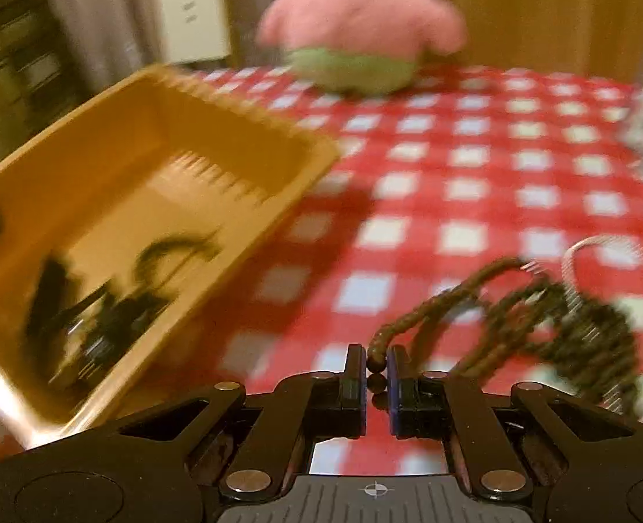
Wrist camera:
Relative to the camera, the spot at (201, 55) sits at a depth of 1441 millimetres.
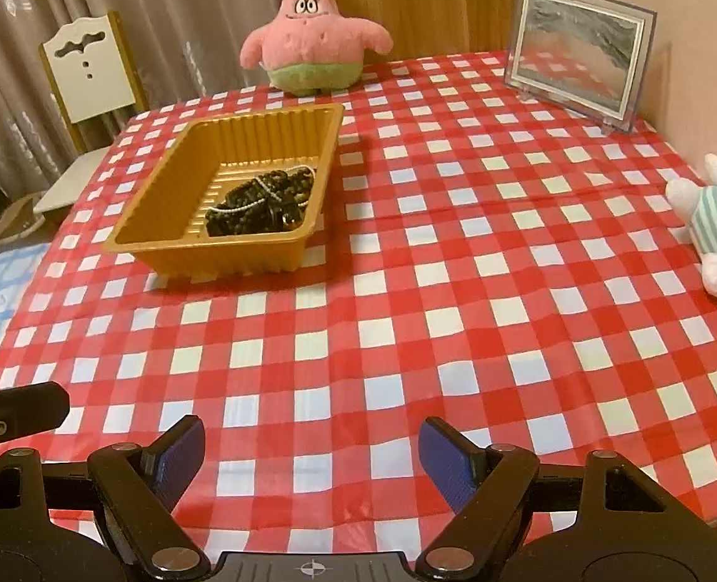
Relative to the camera, the spot at (254, 482) sits at a depth of 294 millimetres.
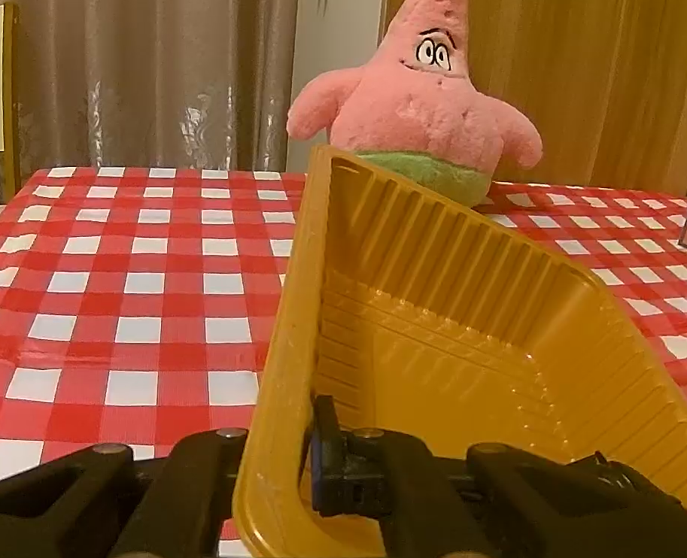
Relative to the camera, the spot at (249, 304) sits at a depth of 362 millimetres.
